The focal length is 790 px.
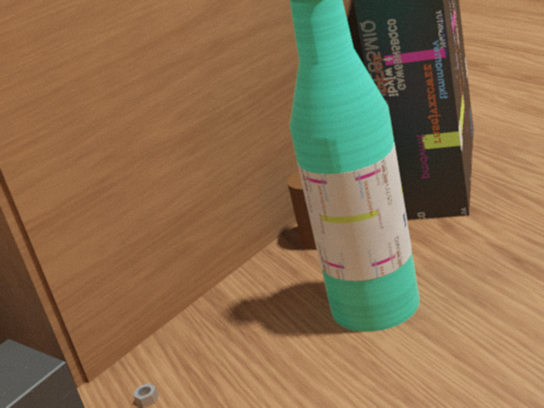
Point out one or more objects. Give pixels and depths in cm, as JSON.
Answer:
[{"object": "nut", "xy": [145, 394], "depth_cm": 50.1}]

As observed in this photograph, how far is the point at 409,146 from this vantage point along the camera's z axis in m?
0.59

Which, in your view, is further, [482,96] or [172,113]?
[482,96]

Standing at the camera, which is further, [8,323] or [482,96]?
[482,96]

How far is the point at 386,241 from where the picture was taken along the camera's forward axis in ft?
1.58

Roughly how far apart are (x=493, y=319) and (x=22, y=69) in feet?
1.06

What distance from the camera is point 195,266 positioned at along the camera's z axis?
581 millimetres

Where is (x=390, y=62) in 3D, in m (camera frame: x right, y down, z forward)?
(0.085, -0.101, 0.563)

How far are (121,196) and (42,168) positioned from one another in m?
0.06

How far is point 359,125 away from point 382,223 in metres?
0.07

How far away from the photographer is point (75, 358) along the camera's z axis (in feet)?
1.70

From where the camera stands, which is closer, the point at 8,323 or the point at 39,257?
the point at 39,257

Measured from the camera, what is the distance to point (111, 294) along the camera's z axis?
0.53m

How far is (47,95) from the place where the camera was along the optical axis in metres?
0.47

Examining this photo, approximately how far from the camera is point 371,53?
563 mm

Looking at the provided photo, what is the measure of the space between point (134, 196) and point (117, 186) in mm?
16

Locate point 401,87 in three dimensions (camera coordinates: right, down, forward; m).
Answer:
(0.094, -0.085, 0.570)

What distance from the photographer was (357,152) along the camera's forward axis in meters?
0.45
